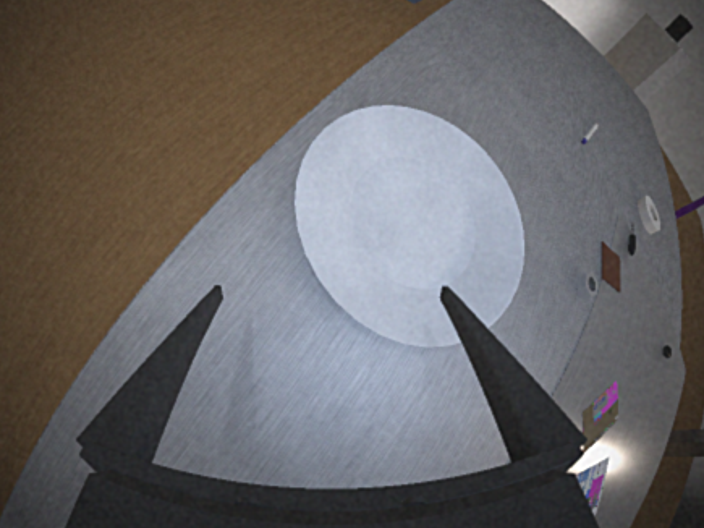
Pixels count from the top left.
### The tile: still ahead of the fingertips after they advance 0.07 meters in the direction they face? Return a boolean.
true

### What's the left/right, up/down, in/out move that gets the jaws onto the card, in m?
0.297 to the right; 0.193 down; 0.007 back

### How much distance separates the camera from the plate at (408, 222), in m? Just the number.
0.231

### If I want the jaws centered on the point at (360, 196) vertically in the wrist view, how far up or down do I go, in m?
0.016 up

### I need to line up with the point at (360, 397). How far sideways, in m?
0.018 to the right

